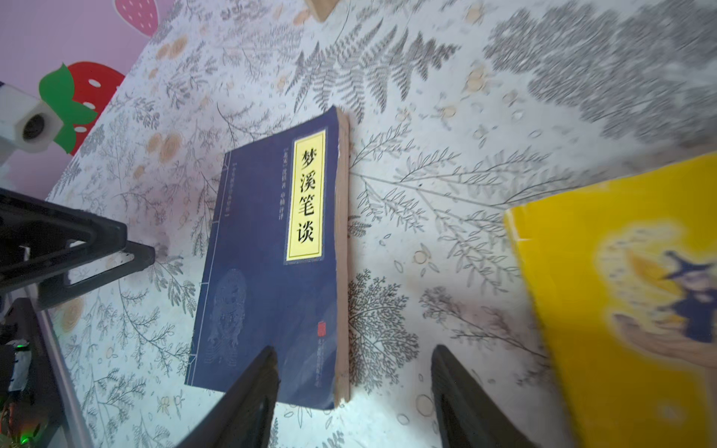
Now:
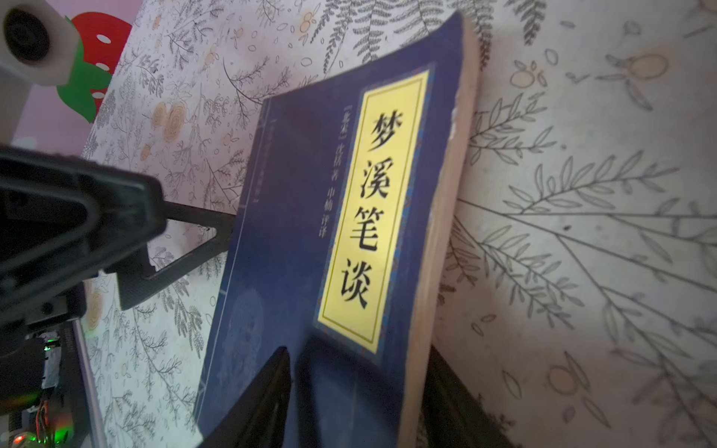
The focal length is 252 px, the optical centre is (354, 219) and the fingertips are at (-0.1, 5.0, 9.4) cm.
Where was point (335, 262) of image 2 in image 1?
[292, 227]
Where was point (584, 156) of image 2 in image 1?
[427, 151]
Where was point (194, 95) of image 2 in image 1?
[190, 127]
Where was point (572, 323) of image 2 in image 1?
[423, 229]
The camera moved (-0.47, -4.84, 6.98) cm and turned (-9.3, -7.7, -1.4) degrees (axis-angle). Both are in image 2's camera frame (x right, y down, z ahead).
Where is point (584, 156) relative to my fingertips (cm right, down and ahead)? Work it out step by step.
Same point in image 1: (427, 151)
Lens distortion: small
Without the rotation = (427, 151) rotated by (9.3, 7.7, 1.4) degrees = (474, 102)
Shift in x = 474 - 584 = -110 px
Pixels from centre = 474 - 354 = 120 px
Depth = (focal length * move right - pixels from centre * move ahead) / shift = (252 * (-0.47) - 120 * 6.98) / (-110) = (-118.44 - 837.6) / (-110) = -956.04 / (-110) = 8.7 cm
Right of the camera ≈ 8.0 cm
Down from the camera ≈ -2.0 cm
Offset = (right, down, depth) - fingertips = (8.0, -2.0, 8.7) - (-0.1, 5.0, 9.4) = (8.1, -7.0, -0.7) cm
Between the fingers? no
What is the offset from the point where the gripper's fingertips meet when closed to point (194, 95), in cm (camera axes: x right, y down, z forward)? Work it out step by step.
Same point in image 1: (190, 127)
Lens distortion: small
Without the rotation = (190, 127) rotated by (9.3, 7.7, 1.4) degrees = (227, 83)
Shift in x = 227 - 194 = 33 px
Pixels from centre = 227 - 354 = -127 px
Depth = (focal length * move right - pixels from centre * move ahead) / shift = (252 * (-0.47) - (-127) * 6.98) / 33 = (-118.44 - (-886.46)) / 33 = 768.02 / 33 = 23.3 cm
Right of the camera ≈ -14.9 cm
Down from the camera ≈ -10.8 cm
Offset = (right, down, depth) - fingertips = (-14.9, -10.8, 23.3) - (-0.1, 5.0, 9.4) = (-14.8, -15.8, 13.9) cm
Between the fingers? no
